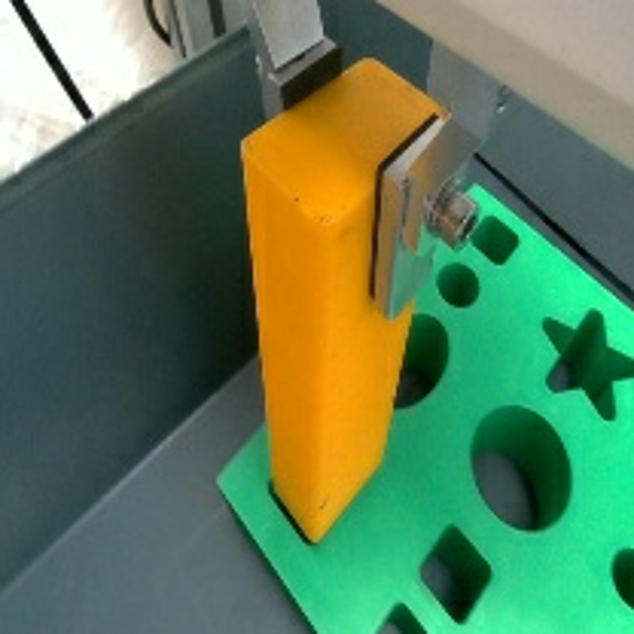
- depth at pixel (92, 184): 23.2 centimetres
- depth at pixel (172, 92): 24.0 centimetres
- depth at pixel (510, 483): 28.9 centimetres
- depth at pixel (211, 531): 28.6 centimetres
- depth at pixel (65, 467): 27.4 centimetres
